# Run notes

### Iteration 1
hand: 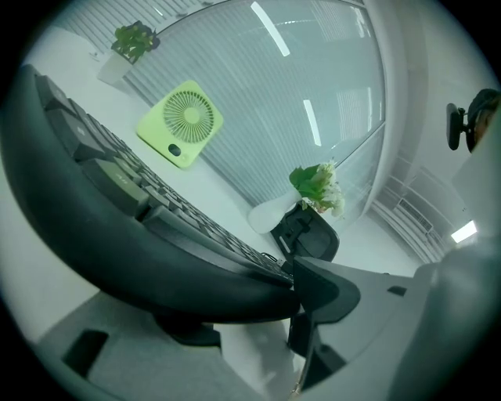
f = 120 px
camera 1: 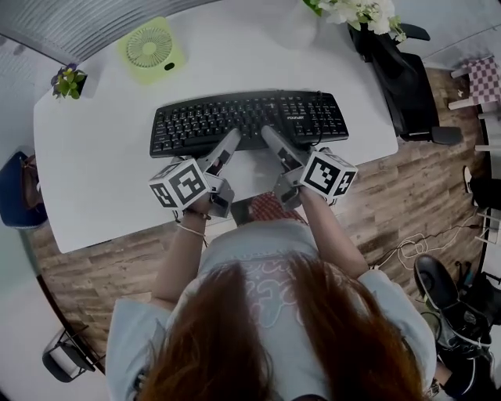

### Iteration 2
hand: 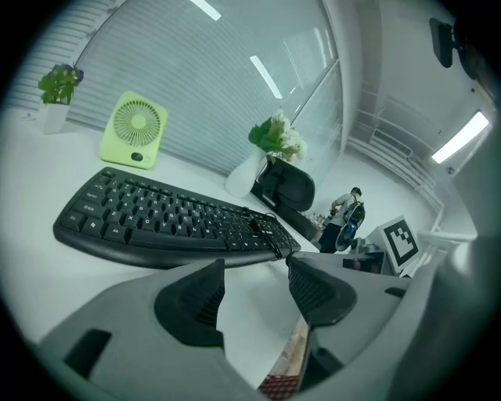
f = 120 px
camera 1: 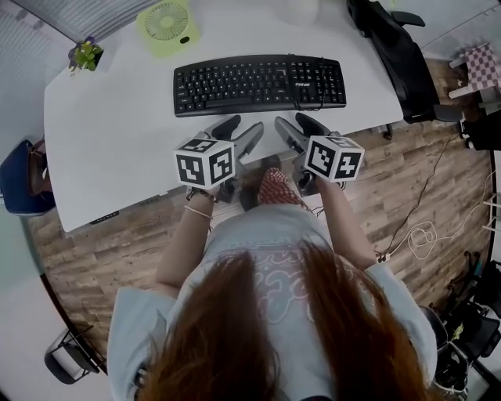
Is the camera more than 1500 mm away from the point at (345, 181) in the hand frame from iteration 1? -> No
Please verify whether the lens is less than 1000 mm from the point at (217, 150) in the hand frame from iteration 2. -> Yes
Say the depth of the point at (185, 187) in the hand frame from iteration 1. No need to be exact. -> I'd estimate 195 mm.
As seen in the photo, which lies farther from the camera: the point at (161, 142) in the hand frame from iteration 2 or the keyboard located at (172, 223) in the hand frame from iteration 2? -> The point at (161, 142) in the hand frame from iteration 2 is the more distant one.
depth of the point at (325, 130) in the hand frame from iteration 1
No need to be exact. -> Depth: 556 mm.
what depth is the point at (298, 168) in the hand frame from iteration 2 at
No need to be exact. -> Close to 428 mm.
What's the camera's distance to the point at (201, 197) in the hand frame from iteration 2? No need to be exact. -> It's roughly 215 mm from the lens.
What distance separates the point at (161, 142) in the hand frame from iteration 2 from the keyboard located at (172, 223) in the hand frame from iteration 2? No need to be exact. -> My estimate is 438 mm.
